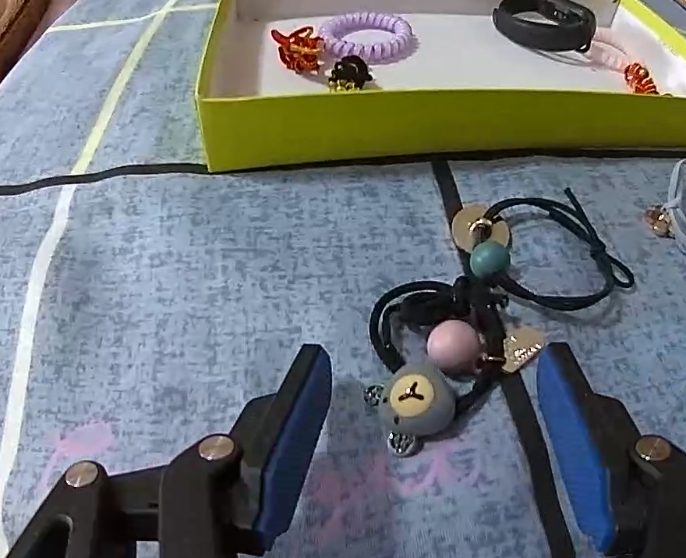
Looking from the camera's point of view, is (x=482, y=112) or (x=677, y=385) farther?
(x=482, y=112)

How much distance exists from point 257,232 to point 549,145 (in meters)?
0.13

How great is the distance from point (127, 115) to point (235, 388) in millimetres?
148

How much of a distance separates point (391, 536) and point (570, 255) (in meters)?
0.11

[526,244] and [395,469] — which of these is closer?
[395,469]

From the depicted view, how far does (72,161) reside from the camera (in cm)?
18.7

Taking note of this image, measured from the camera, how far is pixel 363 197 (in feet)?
0.57

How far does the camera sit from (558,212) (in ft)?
0.53

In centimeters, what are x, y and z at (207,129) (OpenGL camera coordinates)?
(-5.1, 5.2, -16.5)

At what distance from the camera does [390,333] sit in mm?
138

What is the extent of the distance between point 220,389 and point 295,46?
16.3 centimetres

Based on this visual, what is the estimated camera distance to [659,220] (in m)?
0.16

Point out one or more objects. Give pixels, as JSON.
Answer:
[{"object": "bear hair tie", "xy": [419, 396]}]

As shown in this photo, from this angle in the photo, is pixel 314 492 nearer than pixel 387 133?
Yes

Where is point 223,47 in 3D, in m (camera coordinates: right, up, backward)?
(-0.063, 0.110, -0.210)

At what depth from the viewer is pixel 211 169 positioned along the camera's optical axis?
7.11 inches

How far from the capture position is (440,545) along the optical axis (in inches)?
4.06

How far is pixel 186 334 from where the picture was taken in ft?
0.47
